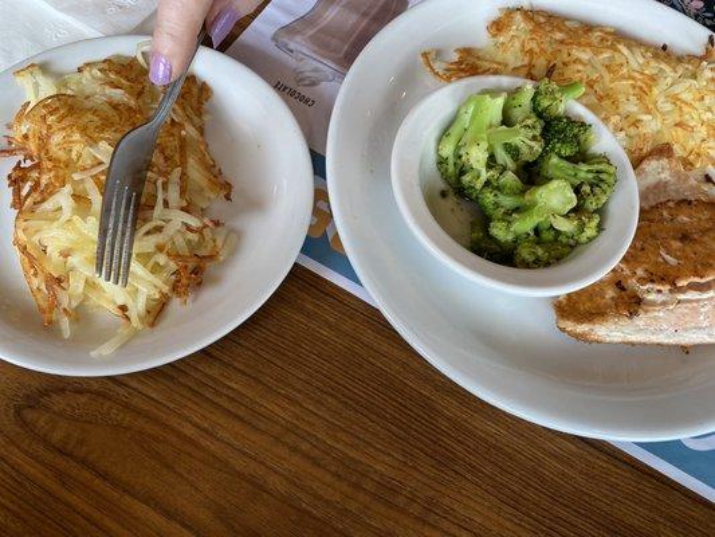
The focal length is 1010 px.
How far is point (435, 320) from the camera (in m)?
0.452
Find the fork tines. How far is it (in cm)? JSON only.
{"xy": [117, 234], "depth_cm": 44.0}
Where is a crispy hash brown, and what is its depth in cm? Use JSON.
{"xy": [608, 77], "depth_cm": 52.8}
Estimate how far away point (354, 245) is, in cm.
45.3
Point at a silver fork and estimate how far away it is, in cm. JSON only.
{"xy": [130, 188], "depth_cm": 44.9}
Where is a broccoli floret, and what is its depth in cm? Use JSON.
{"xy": [468, 142], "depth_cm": 46.1}
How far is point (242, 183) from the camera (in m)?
0.494
